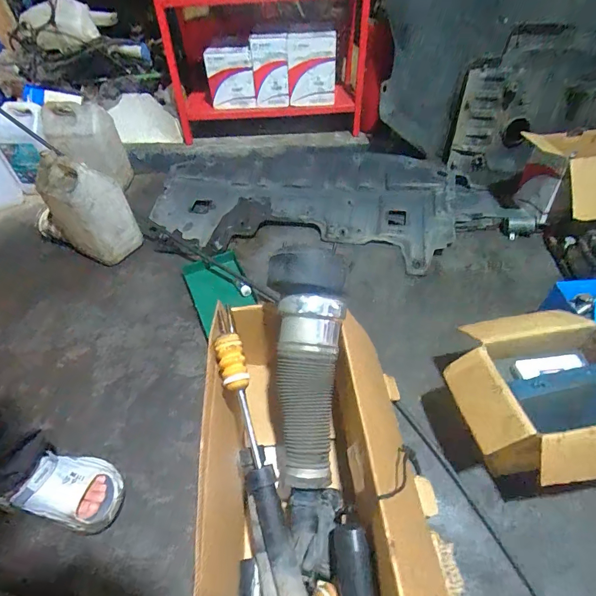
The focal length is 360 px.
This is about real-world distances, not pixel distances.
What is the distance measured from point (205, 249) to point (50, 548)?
911 millimetres

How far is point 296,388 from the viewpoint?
2.304 ft

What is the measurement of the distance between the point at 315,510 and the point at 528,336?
56.1 centimetres

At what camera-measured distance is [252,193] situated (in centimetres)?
147.3

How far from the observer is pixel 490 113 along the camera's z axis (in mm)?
1483

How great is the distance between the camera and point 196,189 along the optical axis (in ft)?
5.063

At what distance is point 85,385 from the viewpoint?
3.216ft

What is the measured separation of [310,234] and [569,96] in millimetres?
1177

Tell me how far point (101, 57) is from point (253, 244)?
1.080 m

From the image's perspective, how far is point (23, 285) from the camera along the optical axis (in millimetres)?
1473

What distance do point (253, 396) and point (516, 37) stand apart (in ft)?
5.110

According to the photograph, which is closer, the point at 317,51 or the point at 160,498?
the point at 160,498

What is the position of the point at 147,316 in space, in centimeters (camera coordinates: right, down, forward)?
(-46.1, 5.7, 110.7)

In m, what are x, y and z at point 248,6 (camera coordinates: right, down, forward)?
(-0.197, -1.158, 1.439)

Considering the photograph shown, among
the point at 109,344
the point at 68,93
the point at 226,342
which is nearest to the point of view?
the point at 226,342

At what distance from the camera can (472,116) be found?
4.878 ft

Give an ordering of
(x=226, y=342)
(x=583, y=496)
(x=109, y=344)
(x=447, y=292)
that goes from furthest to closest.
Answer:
1. (x=447, y=292)
2. (x=109, y=344)
3. (x=583, y=496)
4. (x=226, y=342)

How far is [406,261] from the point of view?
1.238 m

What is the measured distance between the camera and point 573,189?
1257 mm

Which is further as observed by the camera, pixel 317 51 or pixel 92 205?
pixel 317 51

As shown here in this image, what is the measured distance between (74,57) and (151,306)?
1.267 metres

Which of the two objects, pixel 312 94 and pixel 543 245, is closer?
pixel 543 245

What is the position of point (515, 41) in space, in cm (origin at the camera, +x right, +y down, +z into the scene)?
(79.7, -93.9, 132.8)
